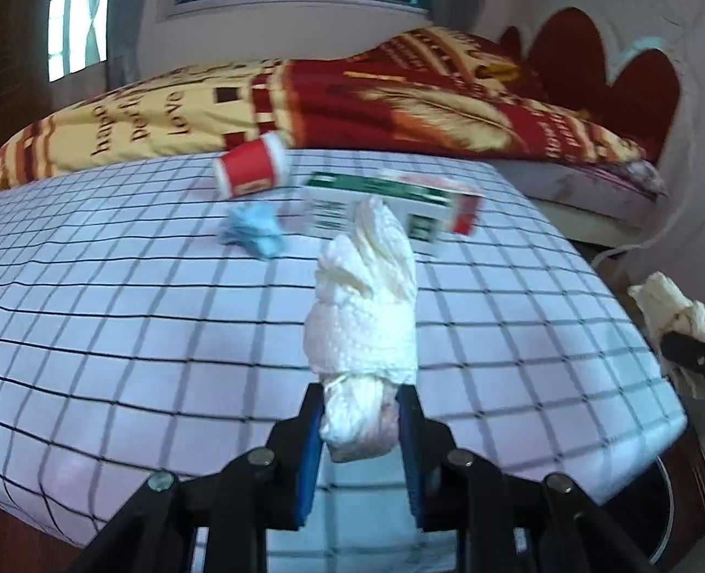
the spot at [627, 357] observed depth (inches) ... 9
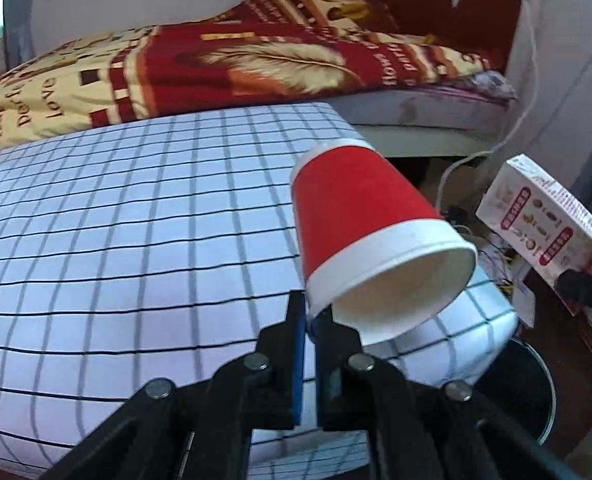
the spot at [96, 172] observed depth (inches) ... 15
